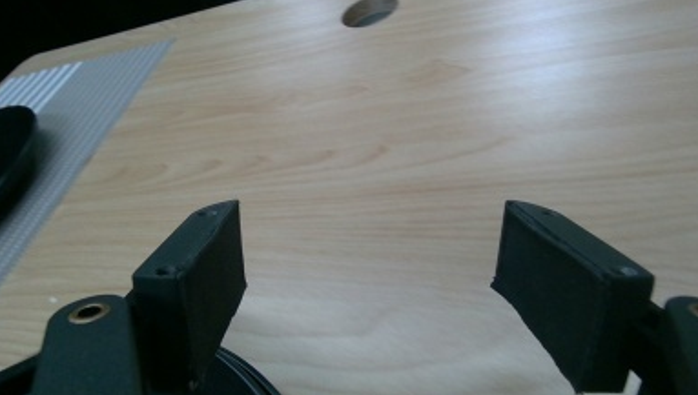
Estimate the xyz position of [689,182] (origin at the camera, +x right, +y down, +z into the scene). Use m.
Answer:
(0.139, -0.006, 0.165)

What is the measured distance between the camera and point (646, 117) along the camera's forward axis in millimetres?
190

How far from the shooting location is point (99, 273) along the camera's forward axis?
24.5 cm

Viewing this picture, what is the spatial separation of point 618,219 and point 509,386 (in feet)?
0.272

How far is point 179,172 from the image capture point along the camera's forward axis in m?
0.282

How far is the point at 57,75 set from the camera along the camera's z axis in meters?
0.487

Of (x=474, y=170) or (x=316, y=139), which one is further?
(x=316, y=139)

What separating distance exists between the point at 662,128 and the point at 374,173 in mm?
136

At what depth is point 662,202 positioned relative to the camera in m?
0.164

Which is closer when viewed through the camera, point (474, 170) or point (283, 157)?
point (474, 170)

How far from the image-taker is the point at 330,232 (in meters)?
0.208

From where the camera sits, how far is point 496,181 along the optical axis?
0.638 ft

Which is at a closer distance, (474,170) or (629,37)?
(474,170)

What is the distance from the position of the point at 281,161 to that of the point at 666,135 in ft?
0.655

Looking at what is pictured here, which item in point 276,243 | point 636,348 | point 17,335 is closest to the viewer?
point 636,348

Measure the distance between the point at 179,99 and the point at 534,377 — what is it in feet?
1.101

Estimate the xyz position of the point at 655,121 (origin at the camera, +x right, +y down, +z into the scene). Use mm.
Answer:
(142, -36, 187)

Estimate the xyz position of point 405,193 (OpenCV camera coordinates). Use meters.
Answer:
(0.029, -0.002, 0.207)

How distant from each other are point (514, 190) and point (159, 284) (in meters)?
0.167

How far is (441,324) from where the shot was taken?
0.162 m

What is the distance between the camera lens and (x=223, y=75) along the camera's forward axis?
348 millimetres

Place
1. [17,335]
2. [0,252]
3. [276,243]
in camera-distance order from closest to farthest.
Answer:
[276,243], [17,335], [0,252]

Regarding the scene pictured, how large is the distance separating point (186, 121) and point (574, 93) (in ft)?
0.903
